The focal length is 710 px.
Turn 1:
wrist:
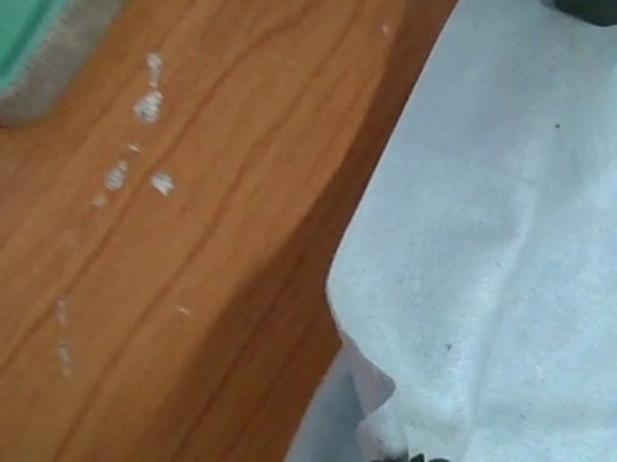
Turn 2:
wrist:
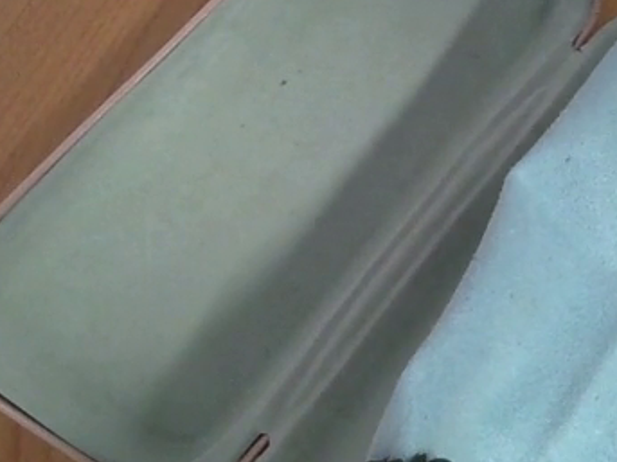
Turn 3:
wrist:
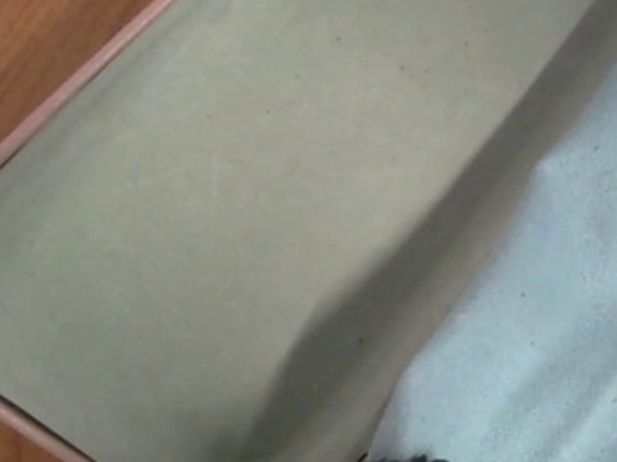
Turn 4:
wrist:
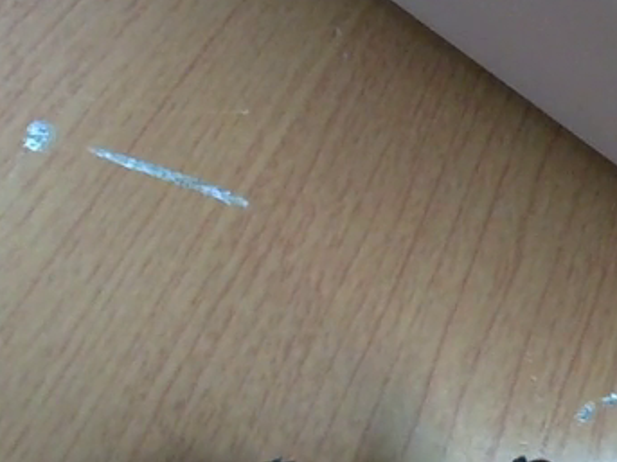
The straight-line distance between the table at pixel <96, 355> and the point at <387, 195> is 0.052 metres.
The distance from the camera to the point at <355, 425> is 0.105 metres.
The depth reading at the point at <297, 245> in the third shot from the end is 0.163 metres.
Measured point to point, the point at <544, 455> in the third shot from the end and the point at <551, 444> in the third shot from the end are 0.002 metres apart.
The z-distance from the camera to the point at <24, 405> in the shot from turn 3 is 0.120 metres.
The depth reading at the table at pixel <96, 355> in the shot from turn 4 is 0.100 metres.
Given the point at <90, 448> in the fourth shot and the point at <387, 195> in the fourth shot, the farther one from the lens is the point at <387, 195> in the fourth shot.
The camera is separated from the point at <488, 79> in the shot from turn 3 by 0.131 metres.
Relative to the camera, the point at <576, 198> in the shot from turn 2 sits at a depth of 0.113 metres.
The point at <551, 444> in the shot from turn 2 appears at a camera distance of 0.104 metres.
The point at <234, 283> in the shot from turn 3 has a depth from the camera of 0.122 metres.
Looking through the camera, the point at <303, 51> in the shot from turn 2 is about 0.164 metres away.
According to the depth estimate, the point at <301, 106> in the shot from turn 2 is 0.164 metres from the camera.
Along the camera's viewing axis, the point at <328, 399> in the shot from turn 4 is 0.105 metres out.
